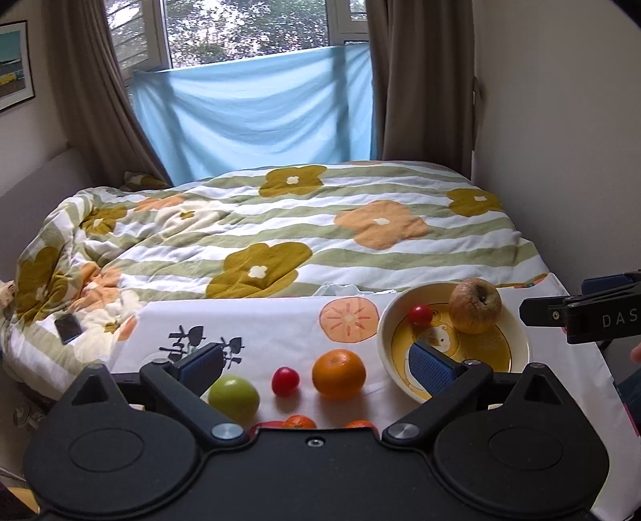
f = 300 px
Of the orange at <339, 374> and the cherry tomato at <285, 382>, the more compact one in real life is the cherry tomato.
The white printed cloth at <257, 333>, when compared with the dark phone in the photo, sits on the right.
In terms of distance from the viewer, the dark phone is, compared with the cherry tomato at <285, 382>, farther.
To reach the green apple, the orange at <339, 374> would have to move horizontally in the image, toward the left.
the dark phone is the destination; in depth from the camera, the green apple goes farther
The horizontal direction the dark phone must move in the image to reach the cherry tomato at <285, 382> is right.
